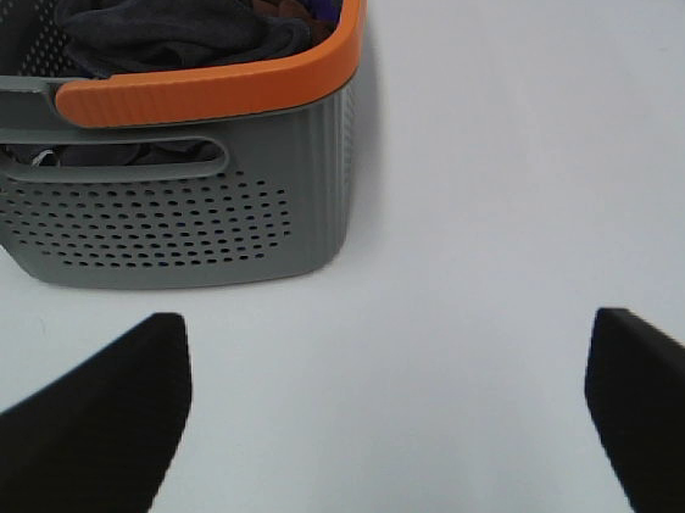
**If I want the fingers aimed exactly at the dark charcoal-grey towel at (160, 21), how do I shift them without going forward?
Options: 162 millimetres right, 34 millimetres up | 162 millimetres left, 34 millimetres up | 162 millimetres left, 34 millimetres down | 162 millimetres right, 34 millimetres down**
162 millimetres left, 34 millimetres up

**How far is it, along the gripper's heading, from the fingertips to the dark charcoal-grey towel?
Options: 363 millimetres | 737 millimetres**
363 millimetres

